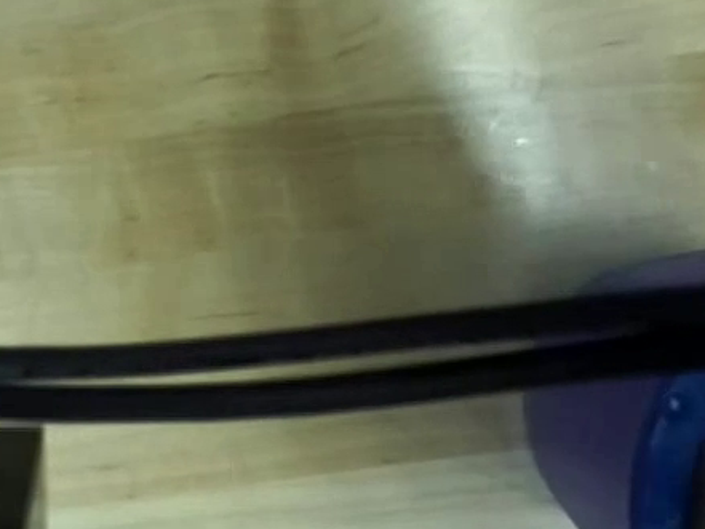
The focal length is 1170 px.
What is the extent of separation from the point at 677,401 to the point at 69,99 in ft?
0.472

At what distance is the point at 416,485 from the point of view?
0.866 ft

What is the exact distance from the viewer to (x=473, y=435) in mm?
265

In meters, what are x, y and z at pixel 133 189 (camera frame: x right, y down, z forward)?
(-0.048, -0.017, 0.255)

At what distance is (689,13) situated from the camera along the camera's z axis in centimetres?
26.7

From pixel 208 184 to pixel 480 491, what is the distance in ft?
0.298

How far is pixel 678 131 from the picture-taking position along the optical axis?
26.8 centimetres

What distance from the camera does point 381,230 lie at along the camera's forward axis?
261 millimetres

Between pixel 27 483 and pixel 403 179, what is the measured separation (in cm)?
14.5

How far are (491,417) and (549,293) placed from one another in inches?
1.17

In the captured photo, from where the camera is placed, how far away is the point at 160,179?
25.6 centimetres

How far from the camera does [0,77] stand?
25.1 cm

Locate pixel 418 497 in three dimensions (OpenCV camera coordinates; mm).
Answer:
(14, 52, 264)

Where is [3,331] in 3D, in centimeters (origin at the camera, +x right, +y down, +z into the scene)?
(-7.7, 1.5, 25.3)

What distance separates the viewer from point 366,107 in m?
0.260

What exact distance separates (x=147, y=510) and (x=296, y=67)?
0.338 ft

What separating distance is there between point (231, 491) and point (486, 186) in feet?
0.286

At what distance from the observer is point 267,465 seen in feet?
0.853
